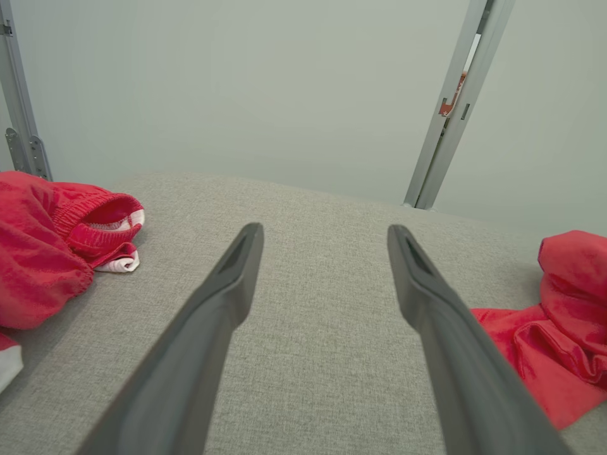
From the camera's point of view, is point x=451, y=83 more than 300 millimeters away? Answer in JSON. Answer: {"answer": true}
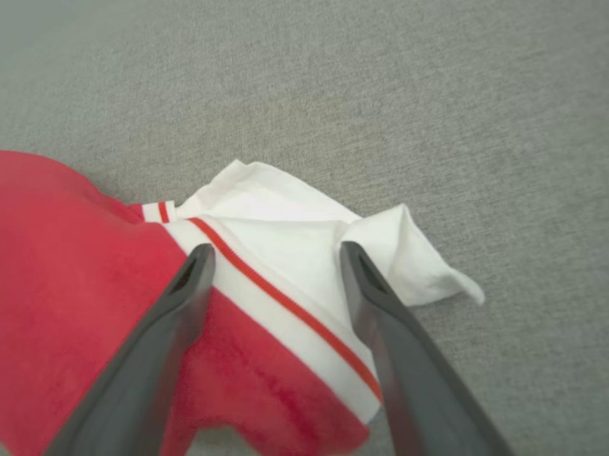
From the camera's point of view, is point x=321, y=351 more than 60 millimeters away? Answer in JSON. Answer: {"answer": true}
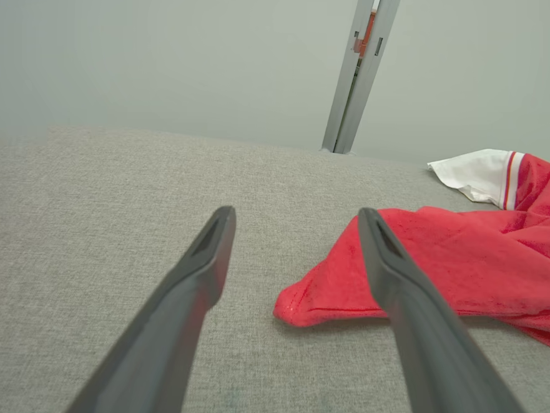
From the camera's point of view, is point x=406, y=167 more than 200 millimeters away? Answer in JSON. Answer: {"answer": true}
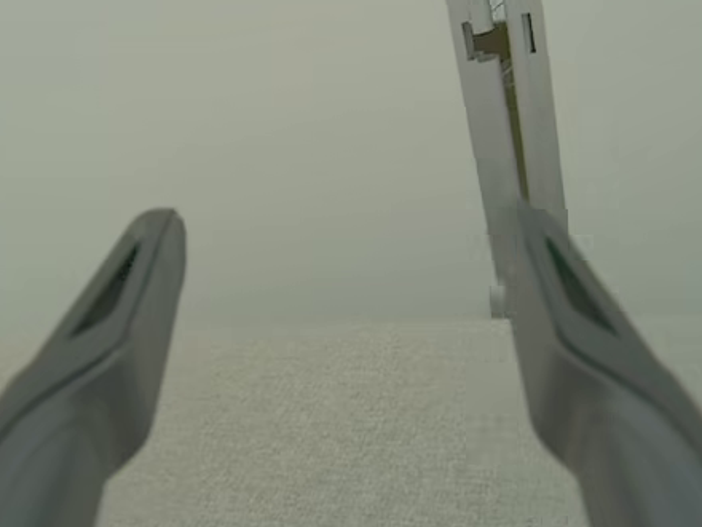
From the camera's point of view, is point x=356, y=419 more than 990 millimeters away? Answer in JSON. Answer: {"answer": false}
